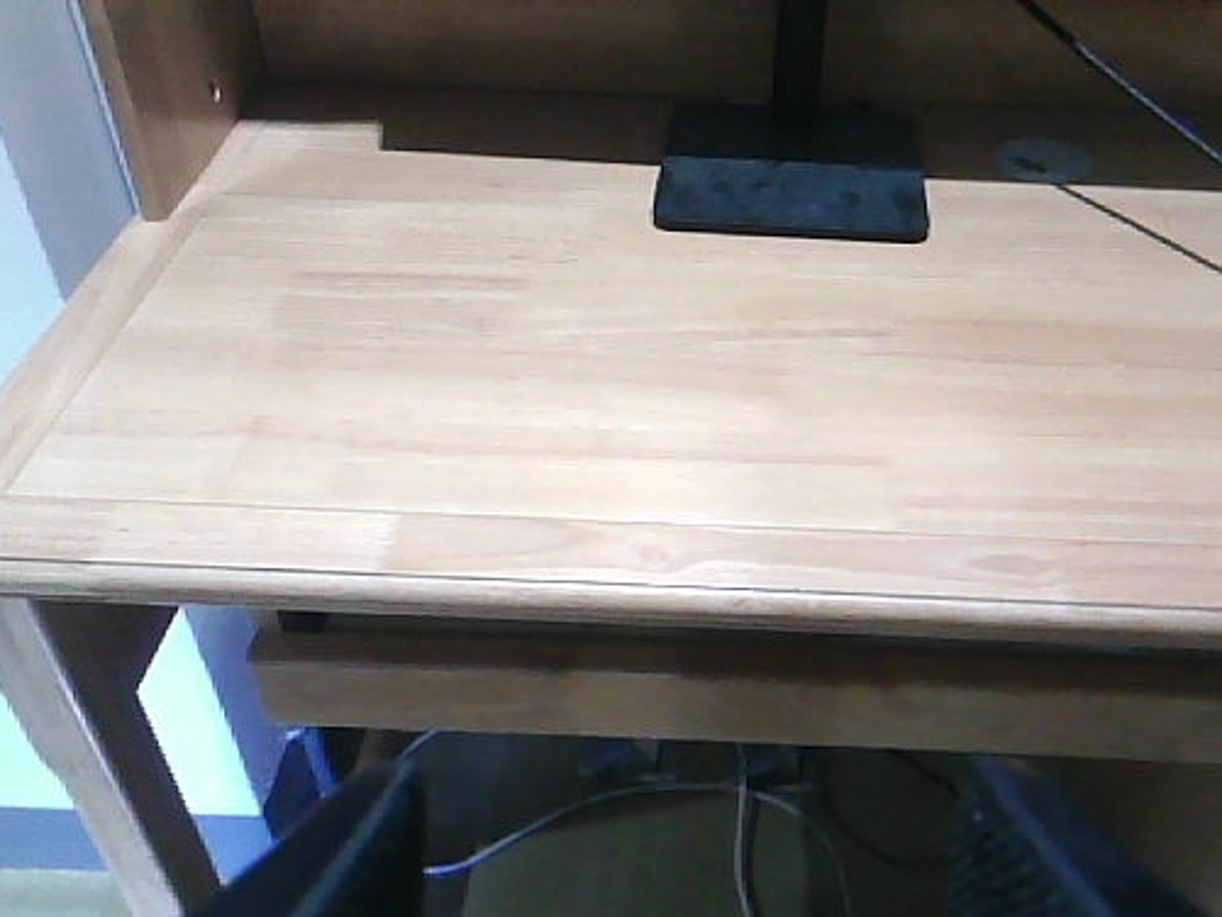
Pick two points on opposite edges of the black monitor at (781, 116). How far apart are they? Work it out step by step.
Physical size ≈ 16.7 cm
Endpoints: (676, 111), (912, 123)
Size in pixels = √((912 − 676)² + (123 − 111)²) = 236 px
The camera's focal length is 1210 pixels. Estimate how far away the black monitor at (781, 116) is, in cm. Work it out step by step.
Depth = focal length × physical size ÷ size in pixels = 1210 × 16.7 ÷ 236 = 85.6 cm
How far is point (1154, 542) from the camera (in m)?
0.555
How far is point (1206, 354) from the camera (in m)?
0.669
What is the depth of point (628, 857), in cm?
127.6
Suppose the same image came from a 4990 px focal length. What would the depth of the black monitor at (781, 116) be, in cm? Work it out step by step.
Depth = focal length × physical size ÷ size in pixels = 4990 × 16.7 ÷ 236 = 353.1 cm
